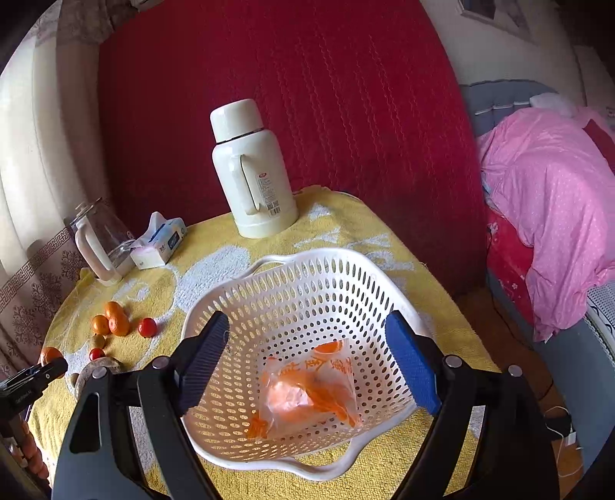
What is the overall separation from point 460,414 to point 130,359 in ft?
1.196

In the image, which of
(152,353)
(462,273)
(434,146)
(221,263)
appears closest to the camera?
(152,353)

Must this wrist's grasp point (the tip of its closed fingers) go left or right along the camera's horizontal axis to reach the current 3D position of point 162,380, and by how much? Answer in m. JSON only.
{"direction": "left", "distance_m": 0.050}

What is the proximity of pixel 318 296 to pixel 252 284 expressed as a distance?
0.215ft

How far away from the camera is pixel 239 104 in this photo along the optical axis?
32.5 cm

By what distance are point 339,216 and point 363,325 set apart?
0.257 m

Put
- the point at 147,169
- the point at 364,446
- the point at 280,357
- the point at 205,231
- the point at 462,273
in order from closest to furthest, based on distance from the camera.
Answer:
the point at 364,446
the point at 280,357
the point at 205,231
the point at 147,169
the point at 462,273

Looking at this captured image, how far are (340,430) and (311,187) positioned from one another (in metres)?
0.493

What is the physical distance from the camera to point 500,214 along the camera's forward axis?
0.824 meters

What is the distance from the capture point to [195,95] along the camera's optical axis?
30.09 inches

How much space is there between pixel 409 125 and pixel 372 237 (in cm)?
73.2

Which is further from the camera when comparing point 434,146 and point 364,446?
point 434,146

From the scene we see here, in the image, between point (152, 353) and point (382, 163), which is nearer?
point (152, 353)

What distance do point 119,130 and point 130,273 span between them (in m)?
0.901

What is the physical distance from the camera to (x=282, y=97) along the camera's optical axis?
2.576 feet

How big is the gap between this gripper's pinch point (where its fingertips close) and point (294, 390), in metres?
0.059

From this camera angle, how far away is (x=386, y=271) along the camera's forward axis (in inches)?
11.13

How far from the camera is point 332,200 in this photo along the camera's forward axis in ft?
1.587

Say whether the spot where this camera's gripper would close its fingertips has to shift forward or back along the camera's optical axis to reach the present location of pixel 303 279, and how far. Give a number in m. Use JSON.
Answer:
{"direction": "forward", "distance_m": 0.097}

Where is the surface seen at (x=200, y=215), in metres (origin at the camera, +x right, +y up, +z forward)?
(-0.461, 0.164, 0.961)

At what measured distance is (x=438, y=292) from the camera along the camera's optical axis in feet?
0.776

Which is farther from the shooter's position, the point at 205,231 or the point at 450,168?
the point at 450,168

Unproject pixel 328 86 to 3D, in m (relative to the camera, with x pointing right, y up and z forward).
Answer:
(0.095, 0.655, 0.765)

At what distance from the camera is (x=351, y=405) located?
136 millimetres

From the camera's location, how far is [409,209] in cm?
89.6

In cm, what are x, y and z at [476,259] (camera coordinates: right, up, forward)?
(85.4, -3.5, 94.9)

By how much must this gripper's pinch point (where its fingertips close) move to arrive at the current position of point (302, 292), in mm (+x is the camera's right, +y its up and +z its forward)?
(-3, -3, 102)
